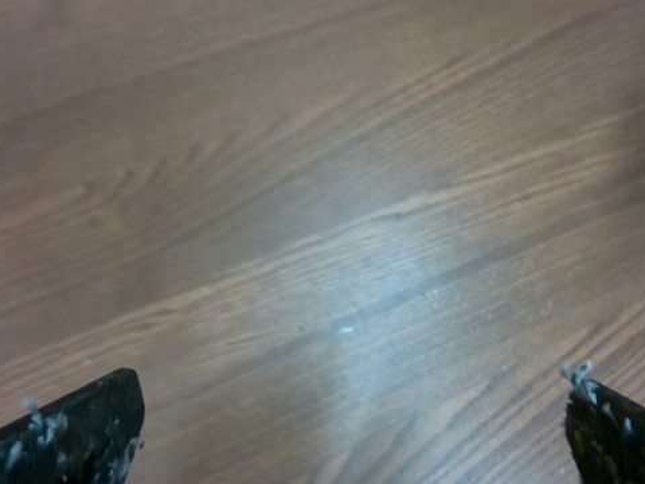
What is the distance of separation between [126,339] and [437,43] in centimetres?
39.1

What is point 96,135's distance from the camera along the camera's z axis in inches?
15.88

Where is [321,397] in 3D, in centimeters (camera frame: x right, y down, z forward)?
(0.0, 11.7, 33.1)

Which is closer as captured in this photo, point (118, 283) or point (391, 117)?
point (118, 283)

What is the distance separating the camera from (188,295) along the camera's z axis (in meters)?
0.357

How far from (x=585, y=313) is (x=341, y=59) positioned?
32.2 cm

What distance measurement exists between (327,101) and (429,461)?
31.8 cm

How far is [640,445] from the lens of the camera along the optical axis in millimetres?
67

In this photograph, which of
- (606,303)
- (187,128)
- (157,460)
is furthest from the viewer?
(187,128)

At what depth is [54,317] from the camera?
35.4 cm

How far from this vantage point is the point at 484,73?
0.420 meters

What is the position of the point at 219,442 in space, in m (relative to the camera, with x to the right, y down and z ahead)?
(-0.074, 0.146, 0.323)

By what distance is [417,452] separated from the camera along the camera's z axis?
31.7cm

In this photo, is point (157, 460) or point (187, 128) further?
point (187, 128)

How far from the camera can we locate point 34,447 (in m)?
0.069

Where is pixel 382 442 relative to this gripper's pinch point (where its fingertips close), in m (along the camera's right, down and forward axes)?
(0.037, 0.115, 0.225)

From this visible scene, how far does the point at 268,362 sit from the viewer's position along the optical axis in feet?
1.116

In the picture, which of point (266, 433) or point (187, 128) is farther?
point (187, 128)

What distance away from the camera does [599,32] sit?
0.435 metres

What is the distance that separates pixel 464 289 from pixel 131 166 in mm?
304

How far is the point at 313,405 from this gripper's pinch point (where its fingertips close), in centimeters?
25.1

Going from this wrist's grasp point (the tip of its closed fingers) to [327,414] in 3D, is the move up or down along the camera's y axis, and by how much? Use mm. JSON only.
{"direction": "down", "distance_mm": 96}

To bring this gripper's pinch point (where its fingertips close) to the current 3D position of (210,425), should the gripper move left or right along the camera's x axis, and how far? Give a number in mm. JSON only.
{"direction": "left", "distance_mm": 89}

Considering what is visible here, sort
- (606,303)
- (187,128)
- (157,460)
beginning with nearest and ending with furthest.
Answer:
(157,460), (606,303), (187,128)

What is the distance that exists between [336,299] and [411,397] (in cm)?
9.6

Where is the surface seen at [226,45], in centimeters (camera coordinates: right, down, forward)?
(-9.2, -19.1, 43.3)

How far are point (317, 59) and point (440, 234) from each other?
20.9cm
